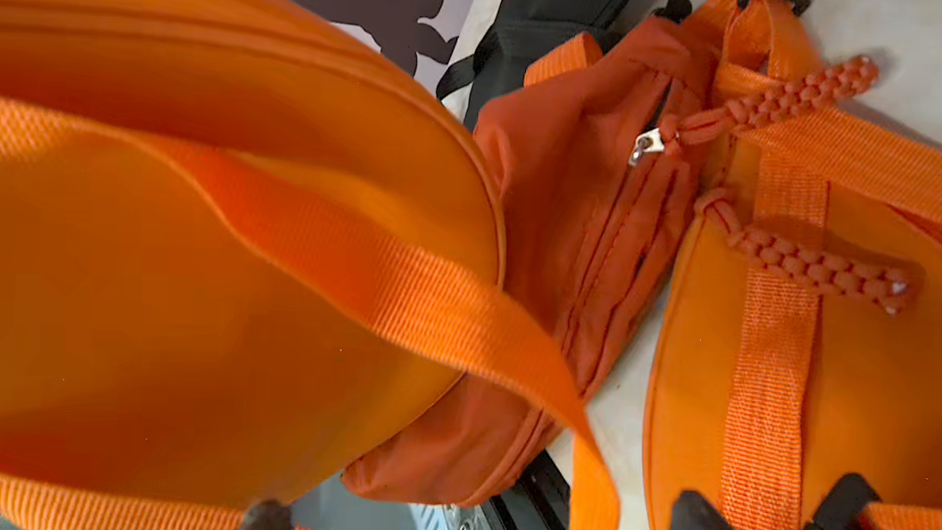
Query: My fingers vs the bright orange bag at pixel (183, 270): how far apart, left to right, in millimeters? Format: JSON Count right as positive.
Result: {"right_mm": -79}
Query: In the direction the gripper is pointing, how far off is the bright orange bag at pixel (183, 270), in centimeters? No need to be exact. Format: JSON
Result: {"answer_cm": 6}
